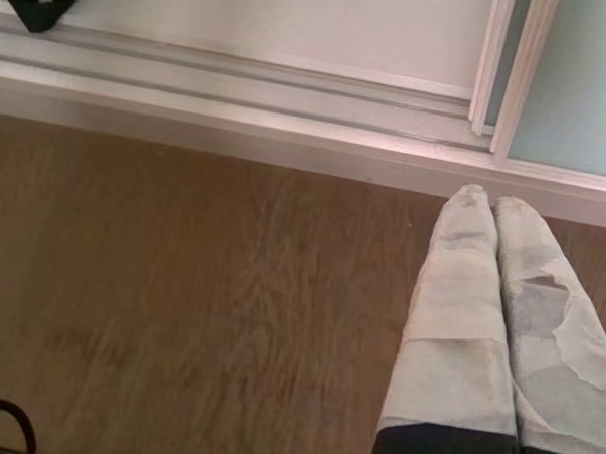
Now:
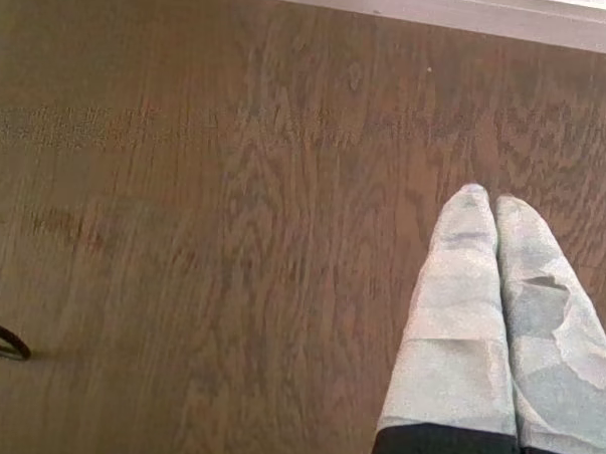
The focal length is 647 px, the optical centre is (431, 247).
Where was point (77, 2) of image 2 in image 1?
[124, 162]
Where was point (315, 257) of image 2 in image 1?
[304, 376]
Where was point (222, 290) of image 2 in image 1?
[219, 403]
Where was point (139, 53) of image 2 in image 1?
[170, 203]
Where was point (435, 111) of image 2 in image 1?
[414, 258]
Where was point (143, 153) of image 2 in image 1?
[162, 282]
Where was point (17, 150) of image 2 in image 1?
[53, 275]
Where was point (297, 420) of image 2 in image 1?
out of view
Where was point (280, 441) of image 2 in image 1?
out of view
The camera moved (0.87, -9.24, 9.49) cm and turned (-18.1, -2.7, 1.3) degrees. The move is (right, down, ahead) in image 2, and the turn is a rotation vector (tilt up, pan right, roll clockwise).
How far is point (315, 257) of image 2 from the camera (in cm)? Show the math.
In image 1: (304, 376)
Lens distortion: small
Without the rotation = (304, 376) rotated by (18.1, 2.7, -1.3) degrees = (338, 172)
Shift in y = 172 - 257 = -85 px
Pixels from centre = 172 - 247 = -75 px
Depth = (focal length × move down - pixels from centre × move ahead) / shift = (647 × (-9.24) - (-75) × 9.49) / (-85) = (-5978.28 - (-711.75)) / (-85) = -5266.53 / (-85) = 62.0 cm
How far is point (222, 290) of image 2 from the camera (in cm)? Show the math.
In image 1: (219, 403)
Lens distortion: small
Without the rotation = (219, 403) rotated by (18.1, 2.7, -1.3) degrees = (259, 199)
Shift in y = 199 - 290 = -91 px
Pixels from centre = 199 - 247 = -48 px
Depth = (focal length × move down - pixels from centre × move ahead) / shift = (647 × (-9.24) - (-48) × 9.49) / (-91) = (-5978.28 - (-455.52)) / (-91) = -5522.76 / (-91) = 60.7 cm
